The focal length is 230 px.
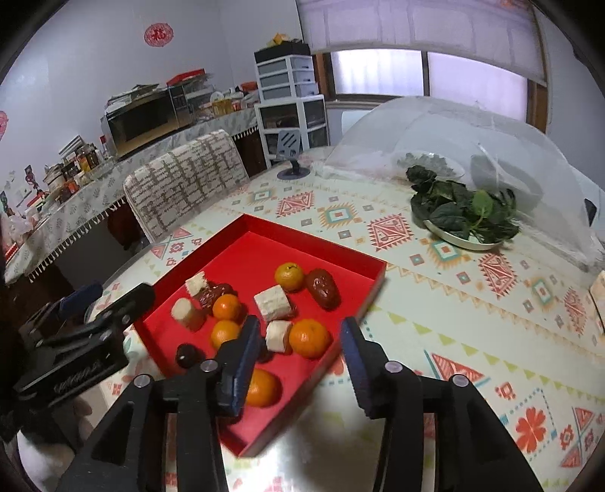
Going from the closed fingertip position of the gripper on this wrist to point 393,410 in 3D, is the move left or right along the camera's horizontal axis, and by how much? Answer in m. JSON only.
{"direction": "right", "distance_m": 0.028}

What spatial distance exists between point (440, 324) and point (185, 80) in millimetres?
1837

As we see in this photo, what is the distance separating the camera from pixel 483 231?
26.5 cm

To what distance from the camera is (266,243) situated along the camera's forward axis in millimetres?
344

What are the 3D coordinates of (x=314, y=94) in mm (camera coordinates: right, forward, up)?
(104, 1252, 1110)

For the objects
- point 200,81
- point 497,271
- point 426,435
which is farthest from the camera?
point 200,81

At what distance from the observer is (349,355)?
9.8cm

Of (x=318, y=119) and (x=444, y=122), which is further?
(x=318, y=119)

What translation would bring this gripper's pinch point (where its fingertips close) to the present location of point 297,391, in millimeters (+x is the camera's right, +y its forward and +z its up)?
(-2, 26, -61)

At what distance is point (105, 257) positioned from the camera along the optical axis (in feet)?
4.016

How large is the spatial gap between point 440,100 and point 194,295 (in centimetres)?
61.3

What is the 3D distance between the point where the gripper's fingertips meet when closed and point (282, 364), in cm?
10.0

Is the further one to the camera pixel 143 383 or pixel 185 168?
pixel 185 168

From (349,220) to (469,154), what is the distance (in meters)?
0.342

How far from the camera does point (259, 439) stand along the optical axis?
0.443 ft

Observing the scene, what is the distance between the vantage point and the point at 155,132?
3.140ft

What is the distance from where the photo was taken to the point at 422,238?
31.2 centimetres

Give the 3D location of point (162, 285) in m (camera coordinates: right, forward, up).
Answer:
(-0.185, 0.275, -0.032)

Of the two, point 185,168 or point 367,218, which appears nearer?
point 367,218

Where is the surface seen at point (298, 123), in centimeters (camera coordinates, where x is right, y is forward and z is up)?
(-0.3, 128.4, 87.1)

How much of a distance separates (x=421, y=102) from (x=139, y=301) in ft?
1.975

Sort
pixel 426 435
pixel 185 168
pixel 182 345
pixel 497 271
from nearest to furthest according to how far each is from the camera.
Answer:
pixel 426 435, pixel 182 345, pixel 497 271, pixel 185 168

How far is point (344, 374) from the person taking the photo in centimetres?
19.3

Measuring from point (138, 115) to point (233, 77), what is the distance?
112.0 centimetres

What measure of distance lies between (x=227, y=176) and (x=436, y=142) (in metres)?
0.632

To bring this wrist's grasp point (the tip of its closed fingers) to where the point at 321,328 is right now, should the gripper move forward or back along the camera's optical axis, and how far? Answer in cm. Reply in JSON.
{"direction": "forward", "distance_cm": 6.9}

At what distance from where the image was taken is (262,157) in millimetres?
1619
